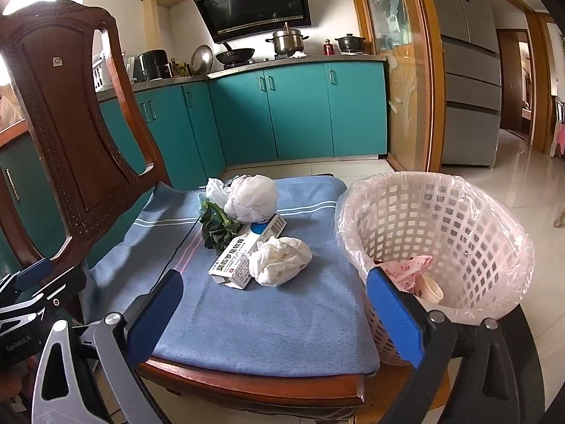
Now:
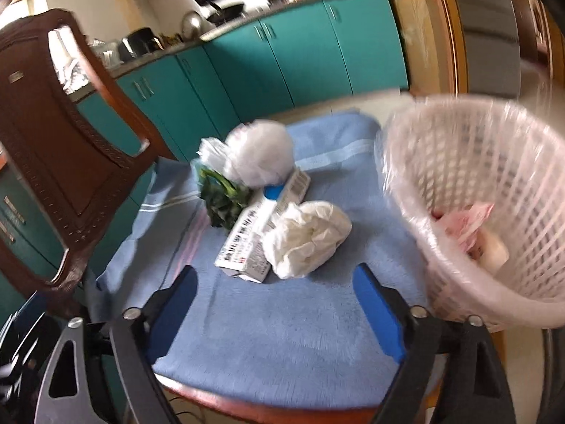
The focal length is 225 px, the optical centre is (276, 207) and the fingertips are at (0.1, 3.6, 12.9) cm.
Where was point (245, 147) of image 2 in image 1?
[245, 192]
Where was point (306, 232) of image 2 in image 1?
[280, 256]
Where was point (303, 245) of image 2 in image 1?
[278, 263]
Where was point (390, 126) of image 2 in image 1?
[350, 192]
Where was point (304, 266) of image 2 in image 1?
[277, 279]
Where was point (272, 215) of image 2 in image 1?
[257, 242]
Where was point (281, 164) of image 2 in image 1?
[267, 209]
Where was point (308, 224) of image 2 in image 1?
[283, 249]
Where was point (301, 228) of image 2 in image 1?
[278, 251]
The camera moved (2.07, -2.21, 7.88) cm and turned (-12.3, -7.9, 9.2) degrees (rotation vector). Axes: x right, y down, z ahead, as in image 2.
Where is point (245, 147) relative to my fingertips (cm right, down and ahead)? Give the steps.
Same point in image 1: (245, 192)
Lens distortion: small
Without the rotation = (245, 192) rotated by (12.3, 7.9, -9.2) degrees = (270, 145)
Disparity in x = 270 - 245 = 25 px
Pixels from centre = 270 - 276 = -6 px
Depth = (focal length × move right - pixels from centre × move ahead) / disparity = (225 × 2.07 - (-6) × 7.88) / 25 = (465.75 - (-47.28)) / 25 = 513.03 / 25 = 20.5 cm
Right of the camera ≈ -2.9 cm
Down from the camera ≈ -5.6 cm
From the fingertips = (right, down, depth) - fingertips = (-2.9, -5.6, 20.5) - (0.1, 3.6, 12.9) = (-3.0, -9.2, 7.6) cm
Between the fingers? no
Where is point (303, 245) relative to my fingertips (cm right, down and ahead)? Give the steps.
Same point in image 1: (278, 263)
Lens distortion: small
Without the rotation = (278, 263) rotated by (12.3, 7.9, -9.2) degrees = (314, 211)
Disparity in y = 211 - 245 = -34 px
Pixels from centre = 211 - 207 = 4 px
Depth = (focal length × move down - pixels from centre × move ahead) / disparity = (225 × (-2.21) - 4 × 7.88) / (-34) = (-497.25 - 31.52) / (-34) = -528.77 / (-34) = 15.6 cm
Right of the camera = (x - centre x) × depth / focal length = (303 - 276) × 15.6 / 225 = 1.9 cm
Down from the camera = (y - centre y) × depth / focal length = (245 - 207) × 15.6 / 225 = 2.6 cm
From the fingertips = (right, down, depth) - fingertips = (1.9, 2.6, 15.6) - (0.1, 3.6, 12.9) = (1.8, -1.0, 2.7) cm
Between the fingers? no
